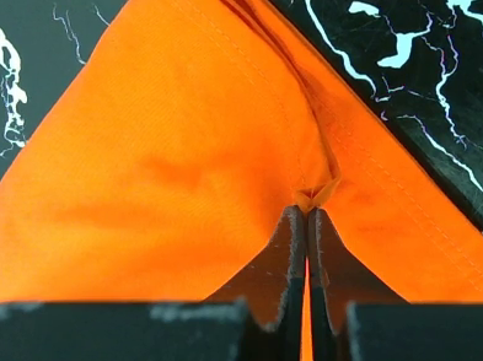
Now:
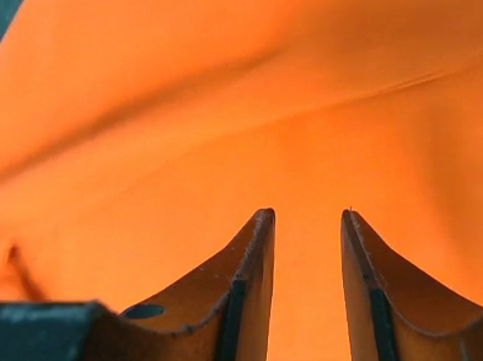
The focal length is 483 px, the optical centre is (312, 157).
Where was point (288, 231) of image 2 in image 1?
out of view
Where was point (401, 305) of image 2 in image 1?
on the gripper
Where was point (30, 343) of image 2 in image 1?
on the gripper
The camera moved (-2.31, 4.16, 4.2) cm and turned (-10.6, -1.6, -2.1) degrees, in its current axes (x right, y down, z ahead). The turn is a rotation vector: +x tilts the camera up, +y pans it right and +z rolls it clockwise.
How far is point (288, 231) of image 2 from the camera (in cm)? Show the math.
In image 1: out of view, so can't triangulate
Estimated depth: about 24.2 cm
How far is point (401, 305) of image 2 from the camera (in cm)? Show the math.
In image 1: it moves with the camera, so can't triangulate
Estimated depth: about 7.7 cm
